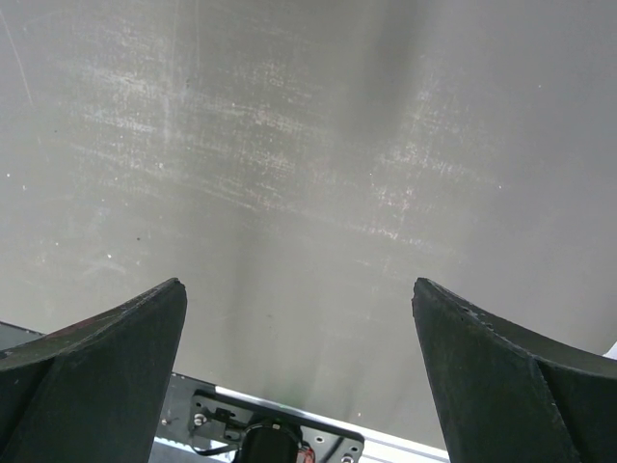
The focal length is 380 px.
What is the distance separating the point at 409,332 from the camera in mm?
346

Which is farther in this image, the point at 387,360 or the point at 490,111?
the point at 387,360

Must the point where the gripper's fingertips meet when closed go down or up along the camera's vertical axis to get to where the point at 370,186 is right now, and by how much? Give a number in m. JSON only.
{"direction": "up", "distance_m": 0.057}

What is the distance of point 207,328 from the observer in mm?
382

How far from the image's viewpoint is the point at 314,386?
0.395 m

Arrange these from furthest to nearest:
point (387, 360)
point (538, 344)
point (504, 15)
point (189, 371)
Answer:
point (189, 371), point (387, 360), point (504, 15), point (538, 344)

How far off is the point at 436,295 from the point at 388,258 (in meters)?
0.192

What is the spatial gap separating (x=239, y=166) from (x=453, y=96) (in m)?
0.165

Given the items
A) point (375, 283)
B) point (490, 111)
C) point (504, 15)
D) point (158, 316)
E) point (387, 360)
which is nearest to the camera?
point (158, 316)

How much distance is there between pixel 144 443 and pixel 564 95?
0.971ft

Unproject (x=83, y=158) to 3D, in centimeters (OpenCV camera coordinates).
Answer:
(-19.1, -6.5, 31.8)

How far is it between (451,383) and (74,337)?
0.101 metres

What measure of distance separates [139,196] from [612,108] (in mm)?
358

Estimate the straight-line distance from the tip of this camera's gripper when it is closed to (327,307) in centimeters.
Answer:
20.5

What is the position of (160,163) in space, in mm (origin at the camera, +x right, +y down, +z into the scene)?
(-122, -59, 309)

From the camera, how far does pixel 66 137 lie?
0.312 meters

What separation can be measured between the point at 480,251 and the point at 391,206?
0.080m

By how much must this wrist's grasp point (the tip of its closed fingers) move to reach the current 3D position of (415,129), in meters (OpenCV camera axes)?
(0.080, -0.095, 0.119)

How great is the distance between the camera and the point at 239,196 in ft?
1.023

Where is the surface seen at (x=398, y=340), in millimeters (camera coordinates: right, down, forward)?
(84, 99, 352)

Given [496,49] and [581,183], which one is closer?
[496,49]

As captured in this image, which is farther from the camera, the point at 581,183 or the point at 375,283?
the point at 375,283

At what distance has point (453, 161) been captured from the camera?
10.77 inches

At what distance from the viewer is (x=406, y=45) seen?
246 mm

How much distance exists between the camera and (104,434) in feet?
0.288

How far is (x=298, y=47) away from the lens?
10.08 inches

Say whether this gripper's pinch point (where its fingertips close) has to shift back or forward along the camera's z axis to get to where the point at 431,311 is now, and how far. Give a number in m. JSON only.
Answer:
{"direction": "back", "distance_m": 0.021}
